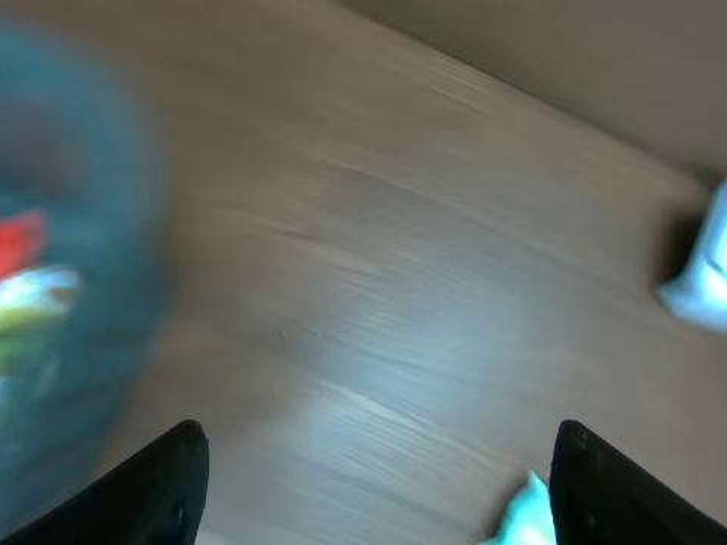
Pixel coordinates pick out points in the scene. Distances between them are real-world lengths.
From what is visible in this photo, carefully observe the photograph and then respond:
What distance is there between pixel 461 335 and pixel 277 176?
0.246m

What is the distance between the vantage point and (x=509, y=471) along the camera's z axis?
480mm

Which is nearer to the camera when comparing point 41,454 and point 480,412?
point 41,454

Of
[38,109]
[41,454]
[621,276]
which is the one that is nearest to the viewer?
[41,454]

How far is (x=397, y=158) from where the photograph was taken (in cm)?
52.3

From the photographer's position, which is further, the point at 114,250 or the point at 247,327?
the point at 247,327

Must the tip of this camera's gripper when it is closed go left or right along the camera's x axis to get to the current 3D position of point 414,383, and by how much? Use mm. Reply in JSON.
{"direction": "right", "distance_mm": 49}

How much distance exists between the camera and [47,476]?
0.395m

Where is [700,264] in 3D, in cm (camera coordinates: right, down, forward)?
(33.7, -0.8, 48.2)

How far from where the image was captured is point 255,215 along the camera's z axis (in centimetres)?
48.9

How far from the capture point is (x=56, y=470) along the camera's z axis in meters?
0.396

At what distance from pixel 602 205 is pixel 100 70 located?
0.550 metres

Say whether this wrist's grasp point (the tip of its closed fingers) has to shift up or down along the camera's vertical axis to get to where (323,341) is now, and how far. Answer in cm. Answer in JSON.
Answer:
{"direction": "down", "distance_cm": 3.3}

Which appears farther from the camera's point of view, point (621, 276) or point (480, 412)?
point (621, 276)

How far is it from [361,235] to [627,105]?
0.329 meters

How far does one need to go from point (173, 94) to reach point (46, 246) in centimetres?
19.2

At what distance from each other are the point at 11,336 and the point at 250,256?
0.206 meters

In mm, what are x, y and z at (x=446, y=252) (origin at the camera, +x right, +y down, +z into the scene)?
(86, -21, 512)

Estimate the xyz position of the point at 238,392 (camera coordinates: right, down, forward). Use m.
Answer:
(-0.116, 0.112, 0.457)

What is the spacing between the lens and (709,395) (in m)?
0.527

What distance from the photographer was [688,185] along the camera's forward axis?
0.570m

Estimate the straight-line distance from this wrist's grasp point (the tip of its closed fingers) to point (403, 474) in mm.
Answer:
404

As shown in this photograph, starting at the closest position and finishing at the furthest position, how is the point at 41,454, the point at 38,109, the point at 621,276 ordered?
the point at 41,454 → the point at 38,109 → the point at 621,276

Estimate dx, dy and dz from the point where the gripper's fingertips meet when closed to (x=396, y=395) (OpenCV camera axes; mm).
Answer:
(31, 86, 382)

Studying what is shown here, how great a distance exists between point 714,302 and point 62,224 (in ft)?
2.068

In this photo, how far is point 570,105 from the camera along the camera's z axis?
0.560 m

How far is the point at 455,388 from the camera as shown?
0.487 metres
